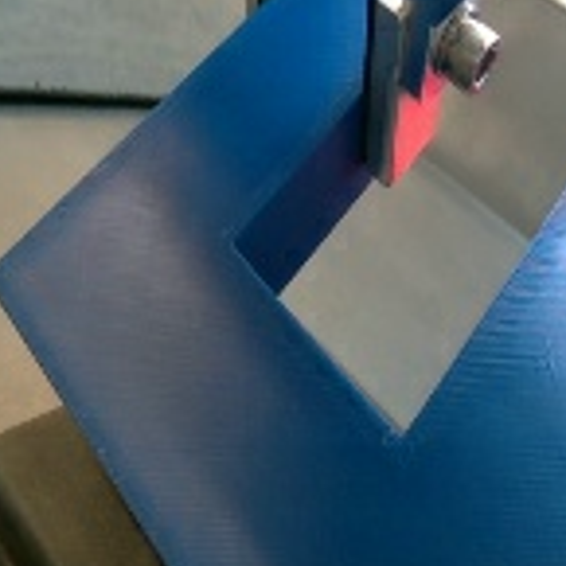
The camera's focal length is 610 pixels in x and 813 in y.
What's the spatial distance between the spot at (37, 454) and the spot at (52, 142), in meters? 0.155 m
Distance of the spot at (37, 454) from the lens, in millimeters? 154 mm
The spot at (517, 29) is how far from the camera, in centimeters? 52.7 cm
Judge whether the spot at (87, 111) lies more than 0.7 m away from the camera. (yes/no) no
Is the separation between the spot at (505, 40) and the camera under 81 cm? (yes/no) yes
